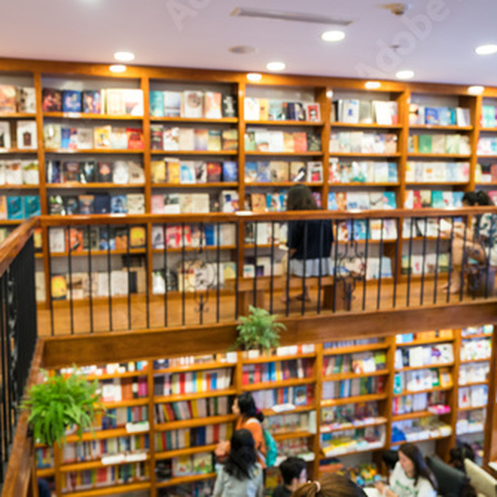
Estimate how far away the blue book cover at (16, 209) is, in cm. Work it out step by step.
Endpoints: (15, 195), (15, 219)
Actual size ≈ 22.1 cm
Size in pixels = 219 - 195 = 24 px
Focal length ≈ 500 px
Depth = focal length * actual size / size in pixels = 500 * 22.1 / 24 = 460.4 cm
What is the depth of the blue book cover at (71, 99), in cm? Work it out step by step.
Endpoints: (71, 90), (71, 112)
Actual size ≈ 20.8 cm
Size in pixels = 112 - 90 = 22 px
Depth = focal length * actual size / size in pixels = 500 * 20.8 / 22 = 472.7 cm
